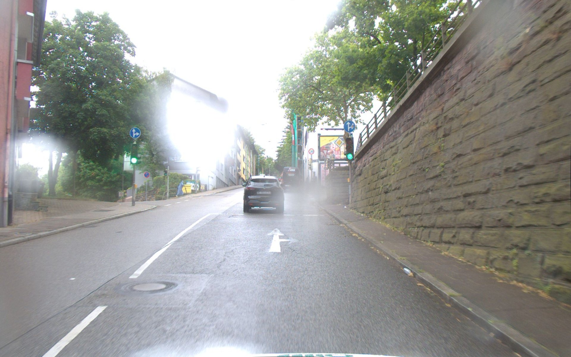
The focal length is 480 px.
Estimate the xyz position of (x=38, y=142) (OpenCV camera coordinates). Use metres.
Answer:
(-18.24, -2.26, 34.82)

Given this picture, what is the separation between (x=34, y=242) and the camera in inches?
483

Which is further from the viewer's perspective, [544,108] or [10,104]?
[10,104]

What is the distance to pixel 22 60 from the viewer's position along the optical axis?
1747 cm

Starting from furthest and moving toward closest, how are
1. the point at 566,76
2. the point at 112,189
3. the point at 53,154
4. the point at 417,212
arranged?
the point at 112,189 → the point at 53,154 → the point at 417,212 → the point at 566,76

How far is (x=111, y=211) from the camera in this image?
2203 cm

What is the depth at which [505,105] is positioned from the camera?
8174 millimetres

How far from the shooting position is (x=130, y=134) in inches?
1242

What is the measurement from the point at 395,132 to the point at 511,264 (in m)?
9.66

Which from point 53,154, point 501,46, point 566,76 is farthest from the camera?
point 53,154

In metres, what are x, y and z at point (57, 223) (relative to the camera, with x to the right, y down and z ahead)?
(-7.74, 1.52, 15.94)

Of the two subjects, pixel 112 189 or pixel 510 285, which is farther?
pixel 112 189

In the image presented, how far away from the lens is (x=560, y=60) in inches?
263

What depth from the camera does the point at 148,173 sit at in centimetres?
4625

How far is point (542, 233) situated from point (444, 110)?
18.0ft

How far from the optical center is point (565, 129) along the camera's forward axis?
6.23 m

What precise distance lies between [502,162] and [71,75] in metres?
27.9

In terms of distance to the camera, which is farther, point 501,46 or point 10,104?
point 10,104

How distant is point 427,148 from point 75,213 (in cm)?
1559

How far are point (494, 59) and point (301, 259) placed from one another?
500cm

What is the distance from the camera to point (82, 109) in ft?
107

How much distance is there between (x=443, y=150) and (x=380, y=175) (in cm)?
643

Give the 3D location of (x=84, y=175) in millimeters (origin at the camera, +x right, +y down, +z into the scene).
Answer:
(-31782, 35, 74230)
